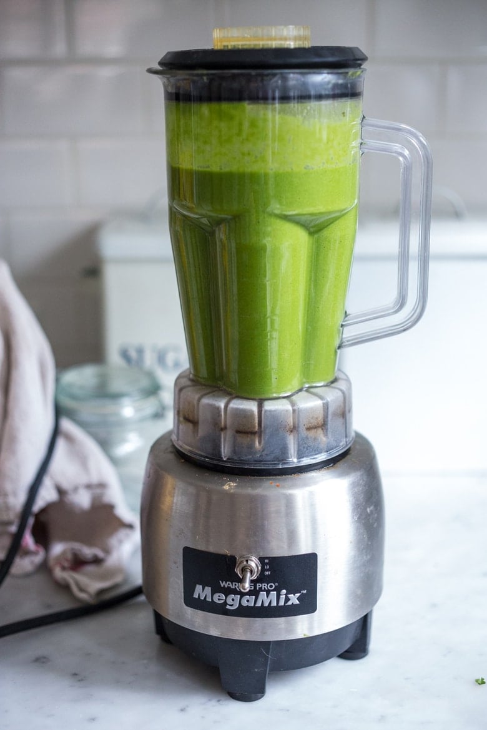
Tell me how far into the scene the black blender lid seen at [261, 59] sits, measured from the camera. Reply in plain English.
It's 78.3 cm away.
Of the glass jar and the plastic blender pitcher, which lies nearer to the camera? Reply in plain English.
The plastic blender pitcher is closer.
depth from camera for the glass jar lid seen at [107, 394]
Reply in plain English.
115.3 cm, roughly.
